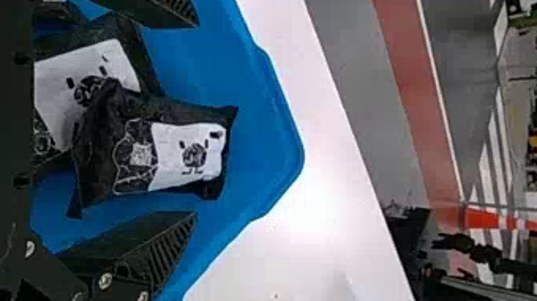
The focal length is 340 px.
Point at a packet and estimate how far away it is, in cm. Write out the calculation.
Location: (171, 152)
Endpoints: (75, 144), (224, 169)
Apparent size = sqrt((224 - 75)^2 + (169 - 144)^2) = 151 px
Physical size: about 11.3 cm
Depth = focal length * physical size / apparent size = 340 * 11.3 / 151 = 25.4 cm
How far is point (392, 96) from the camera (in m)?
2.515
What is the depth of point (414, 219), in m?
2.056
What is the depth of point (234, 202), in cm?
28.7
